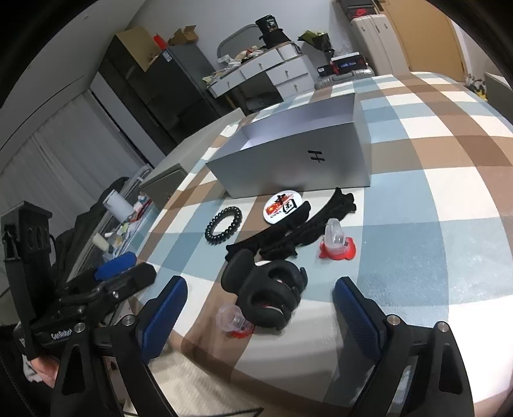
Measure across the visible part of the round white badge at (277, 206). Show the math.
Physical size: about 4.2 cm
Edge pixels: (263, 216), (298, 193)
Size in the image = sqrt((298 - 263)^2 + (216 - 193)^2) = 42 px
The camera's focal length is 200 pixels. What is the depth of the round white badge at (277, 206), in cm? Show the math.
Distance = focal length * physical size / size in the image = 200 * 4.2 / 42 = 20.0 cm
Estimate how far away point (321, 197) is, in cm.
18.4
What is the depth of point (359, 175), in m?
0.155
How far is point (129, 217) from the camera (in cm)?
102.4
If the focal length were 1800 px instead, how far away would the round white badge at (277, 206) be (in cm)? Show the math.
Distance = focal length * physical size / size in the image = 1800 * 4.2 / 42 = 180.0 cm
